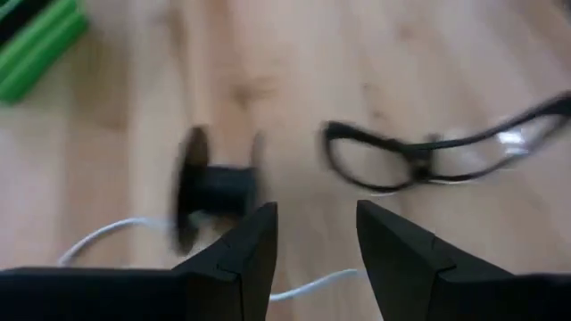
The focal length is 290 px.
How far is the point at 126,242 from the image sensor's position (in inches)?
6.76

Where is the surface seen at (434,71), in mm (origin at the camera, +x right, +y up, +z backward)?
(123, 76, -239)

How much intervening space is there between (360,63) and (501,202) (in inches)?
5.72

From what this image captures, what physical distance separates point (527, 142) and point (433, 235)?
0.668 ft

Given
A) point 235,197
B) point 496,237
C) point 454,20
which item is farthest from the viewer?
point 454,20

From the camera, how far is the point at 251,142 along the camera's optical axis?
20.3 cm

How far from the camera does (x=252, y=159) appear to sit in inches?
7.79

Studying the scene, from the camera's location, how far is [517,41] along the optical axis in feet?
0.851

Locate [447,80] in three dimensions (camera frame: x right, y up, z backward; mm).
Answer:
(131, 68, -236)

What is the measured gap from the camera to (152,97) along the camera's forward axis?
0.700ft

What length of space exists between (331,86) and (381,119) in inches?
1.83

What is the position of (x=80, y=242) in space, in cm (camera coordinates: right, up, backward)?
(-12.3, -4.8, -17.0)

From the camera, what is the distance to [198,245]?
0.173m

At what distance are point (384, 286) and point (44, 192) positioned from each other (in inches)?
8.19

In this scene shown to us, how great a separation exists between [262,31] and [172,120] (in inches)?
4.32

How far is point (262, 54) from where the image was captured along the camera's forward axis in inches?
9.28

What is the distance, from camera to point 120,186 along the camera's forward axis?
185 millimetres

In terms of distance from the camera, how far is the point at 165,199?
0.602ft

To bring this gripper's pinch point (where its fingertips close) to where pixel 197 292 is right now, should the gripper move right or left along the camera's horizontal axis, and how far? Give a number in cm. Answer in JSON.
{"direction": "left", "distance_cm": 2.2}

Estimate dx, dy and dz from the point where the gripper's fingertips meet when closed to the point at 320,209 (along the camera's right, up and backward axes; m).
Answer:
(0.011, -0.011, -0.077)

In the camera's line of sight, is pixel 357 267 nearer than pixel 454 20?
Yes

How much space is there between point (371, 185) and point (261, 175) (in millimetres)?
74

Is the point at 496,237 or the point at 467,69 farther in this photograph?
the point at 467,69

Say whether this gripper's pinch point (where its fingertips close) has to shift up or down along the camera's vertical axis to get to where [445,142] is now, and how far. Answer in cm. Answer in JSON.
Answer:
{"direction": "up", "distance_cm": 3.3}

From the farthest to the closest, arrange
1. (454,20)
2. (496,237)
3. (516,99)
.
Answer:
(454,20) > (516,99) > (496,237)

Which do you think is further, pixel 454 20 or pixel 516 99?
pixel 454 20

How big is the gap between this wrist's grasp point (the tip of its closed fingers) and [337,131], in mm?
56
